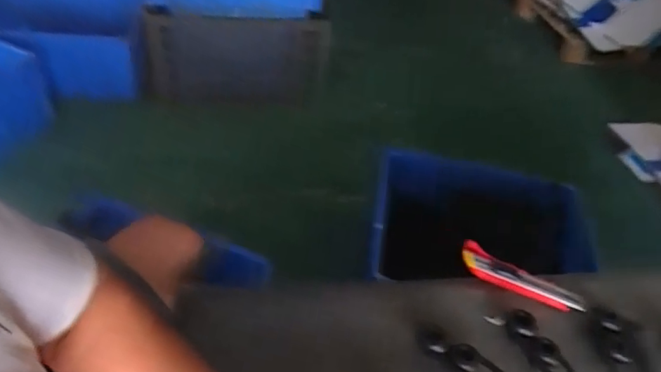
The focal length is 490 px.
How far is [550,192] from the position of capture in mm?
1455

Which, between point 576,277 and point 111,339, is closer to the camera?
point 111,339

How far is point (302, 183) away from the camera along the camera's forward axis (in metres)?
1.728

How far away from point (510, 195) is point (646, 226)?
67.8 centimetres

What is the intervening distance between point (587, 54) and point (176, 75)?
76.77 inches

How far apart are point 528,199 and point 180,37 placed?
3.676 feet

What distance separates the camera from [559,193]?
1449 mm

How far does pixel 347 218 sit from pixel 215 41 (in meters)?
0.740

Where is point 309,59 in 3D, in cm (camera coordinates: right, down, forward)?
(-6.0, -36.7, 143.4)

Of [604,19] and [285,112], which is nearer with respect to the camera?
[285,112]

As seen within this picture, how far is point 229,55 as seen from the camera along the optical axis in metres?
1.464

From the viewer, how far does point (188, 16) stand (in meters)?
1.363

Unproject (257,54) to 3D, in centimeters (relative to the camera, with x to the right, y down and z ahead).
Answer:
(-21.5, -38.4, 145.1)

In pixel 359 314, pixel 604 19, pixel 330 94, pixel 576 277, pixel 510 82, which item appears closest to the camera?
pixel 359 314

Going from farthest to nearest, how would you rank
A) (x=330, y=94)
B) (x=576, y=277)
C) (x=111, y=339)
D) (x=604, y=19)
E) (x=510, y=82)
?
(x=604, y=19), (x=510, y=82), (x=330, y=94), (x=576, y=277), (x=111, y=339)

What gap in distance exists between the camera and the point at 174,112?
1591mm

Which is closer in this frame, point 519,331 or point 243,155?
point 519,331

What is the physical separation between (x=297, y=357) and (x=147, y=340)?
0.174m

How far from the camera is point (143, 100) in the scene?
155.8cm

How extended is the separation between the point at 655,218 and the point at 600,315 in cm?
149.8

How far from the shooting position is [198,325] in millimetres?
529

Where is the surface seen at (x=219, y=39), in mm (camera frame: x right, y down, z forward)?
(-320, -420, 1421)

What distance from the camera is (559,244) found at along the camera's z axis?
1.505 m
